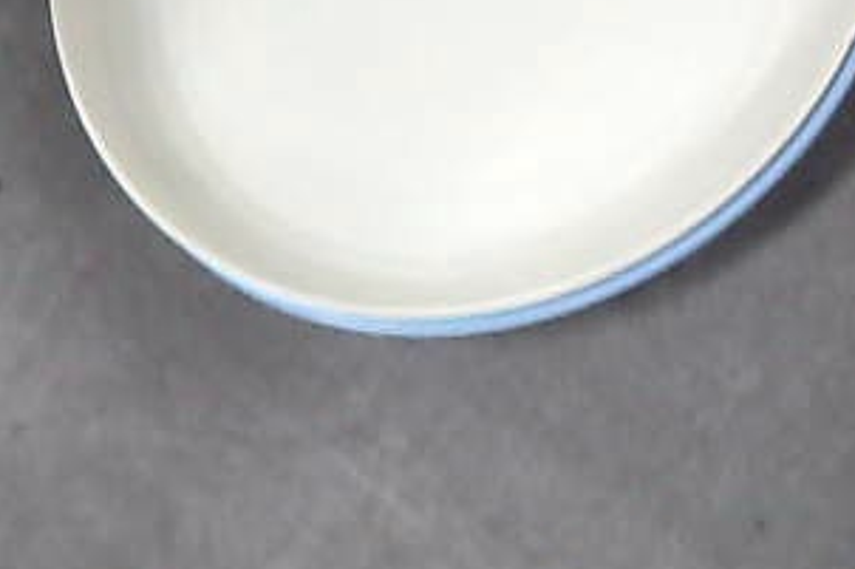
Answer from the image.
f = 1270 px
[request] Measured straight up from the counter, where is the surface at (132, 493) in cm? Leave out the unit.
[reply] 0.0
